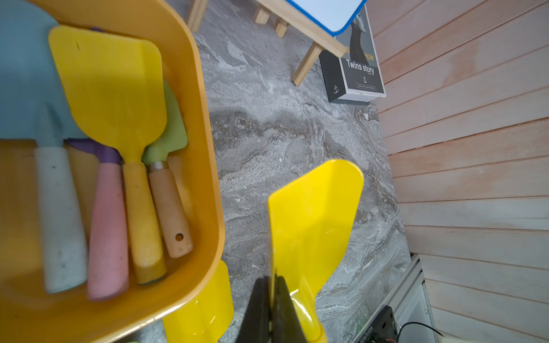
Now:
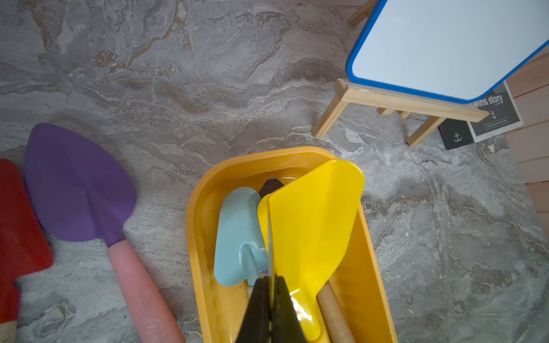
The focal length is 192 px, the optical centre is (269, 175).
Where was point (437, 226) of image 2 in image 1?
[311, 161]
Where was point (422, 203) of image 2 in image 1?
[299, 137]
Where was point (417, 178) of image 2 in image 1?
[298, 115]
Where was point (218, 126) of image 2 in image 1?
out of view
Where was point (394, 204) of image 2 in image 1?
[271, 130]
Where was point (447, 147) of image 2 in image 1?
[329, 100]
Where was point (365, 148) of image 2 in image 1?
[248, 68]
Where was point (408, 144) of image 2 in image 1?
[294, 83]
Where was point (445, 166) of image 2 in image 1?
[325, 115]
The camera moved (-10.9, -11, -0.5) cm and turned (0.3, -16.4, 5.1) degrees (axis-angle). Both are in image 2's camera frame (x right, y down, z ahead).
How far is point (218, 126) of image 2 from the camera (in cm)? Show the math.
Match in image 1: out of view, so can't triangulate
Depth ≈ 22.9 cm
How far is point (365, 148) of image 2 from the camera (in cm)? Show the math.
Match in image 1: (248, 68)
Lens distortion: small, but non-square pixels can throw off triangulation
Depth ≈ 29.5 cm
